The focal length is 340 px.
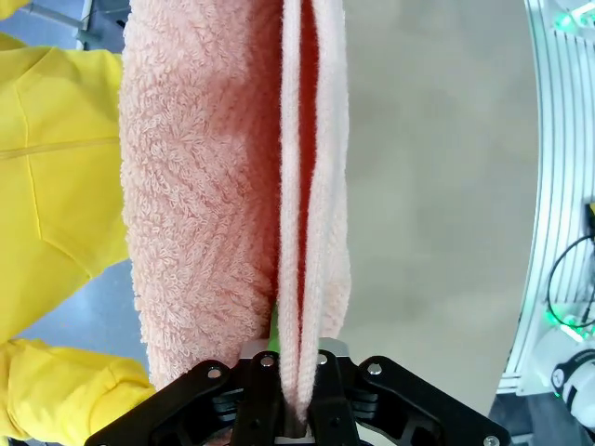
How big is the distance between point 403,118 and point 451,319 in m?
0.318

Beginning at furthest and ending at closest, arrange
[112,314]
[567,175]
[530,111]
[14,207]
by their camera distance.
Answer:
[112,314] → [567,175] → [530,111] → [14,207]

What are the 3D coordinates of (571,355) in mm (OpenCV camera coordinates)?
(551, 255, 479)

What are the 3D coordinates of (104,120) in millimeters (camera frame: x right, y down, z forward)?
(-262, -148, 392)

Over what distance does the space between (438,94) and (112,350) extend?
2.080 metres

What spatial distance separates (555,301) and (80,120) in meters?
0.925

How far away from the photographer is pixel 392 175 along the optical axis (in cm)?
46.4

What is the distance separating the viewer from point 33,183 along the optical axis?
30.2 cm

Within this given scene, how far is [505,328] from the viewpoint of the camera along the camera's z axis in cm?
47.2

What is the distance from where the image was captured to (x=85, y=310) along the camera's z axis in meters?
1.725

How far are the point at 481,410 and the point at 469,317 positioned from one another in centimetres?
21.7

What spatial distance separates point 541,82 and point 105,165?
786 mm

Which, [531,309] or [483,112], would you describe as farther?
[531,309]

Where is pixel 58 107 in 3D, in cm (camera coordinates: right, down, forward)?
(-29.3, -14.9, 32.1)

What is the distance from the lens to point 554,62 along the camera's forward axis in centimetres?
48.7

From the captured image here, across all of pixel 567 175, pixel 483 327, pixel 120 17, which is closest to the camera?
pixel 483 327

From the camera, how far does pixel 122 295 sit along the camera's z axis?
164.3 cm

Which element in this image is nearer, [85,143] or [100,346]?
[85,143]

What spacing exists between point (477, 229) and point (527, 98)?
0.727 feet

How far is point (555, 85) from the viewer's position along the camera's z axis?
1.630 feet

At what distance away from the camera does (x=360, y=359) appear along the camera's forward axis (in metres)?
0.524

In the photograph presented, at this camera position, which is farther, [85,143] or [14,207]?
[85,143]

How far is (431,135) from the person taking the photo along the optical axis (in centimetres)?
44.4
